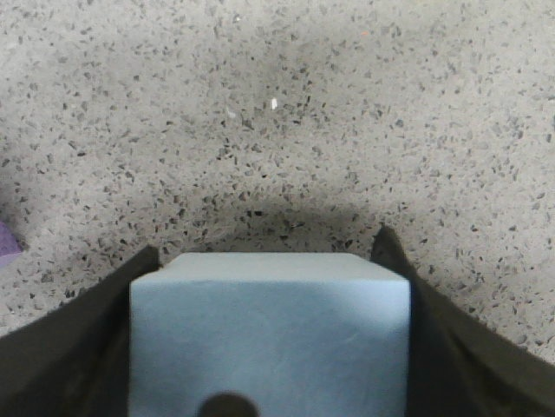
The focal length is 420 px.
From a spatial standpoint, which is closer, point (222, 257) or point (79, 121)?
point (222, 257)

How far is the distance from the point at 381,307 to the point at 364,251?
0.060m

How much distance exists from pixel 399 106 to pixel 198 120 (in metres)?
0.072

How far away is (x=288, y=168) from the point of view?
0.151 metres

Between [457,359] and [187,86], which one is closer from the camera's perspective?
[457,359]

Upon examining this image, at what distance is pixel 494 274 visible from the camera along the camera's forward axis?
0.152 meters

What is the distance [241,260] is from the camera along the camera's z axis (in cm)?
11.7

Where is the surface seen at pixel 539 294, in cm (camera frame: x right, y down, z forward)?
(9.3, 3.7, 15.2)

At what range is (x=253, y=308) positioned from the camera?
89mm

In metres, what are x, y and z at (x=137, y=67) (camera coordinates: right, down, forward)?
(-0.050, -0.043, 0.151)

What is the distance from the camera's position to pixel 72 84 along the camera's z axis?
15.0 cm

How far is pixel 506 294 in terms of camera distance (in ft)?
0.497

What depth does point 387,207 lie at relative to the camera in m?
0.152

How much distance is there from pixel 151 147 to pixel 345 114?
70mm

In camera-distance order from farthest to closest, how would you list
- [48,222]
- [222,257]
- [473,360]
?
[48,222]
[222,257]
[473,360]

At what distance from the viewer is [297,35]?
0.505ft

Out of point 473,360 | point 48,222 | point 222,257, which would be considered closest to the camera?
point 473,360

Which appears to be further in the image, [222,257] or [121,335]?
[222,257]

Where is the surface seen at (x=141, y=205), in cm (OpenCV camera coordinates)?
(-4.7, 0.6, 14.8)

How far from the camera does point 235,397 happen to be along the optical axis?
8.8 cm

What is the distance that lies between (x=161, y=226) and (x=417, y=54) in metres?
0.110

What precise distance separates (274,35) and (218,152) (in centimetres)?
4.7
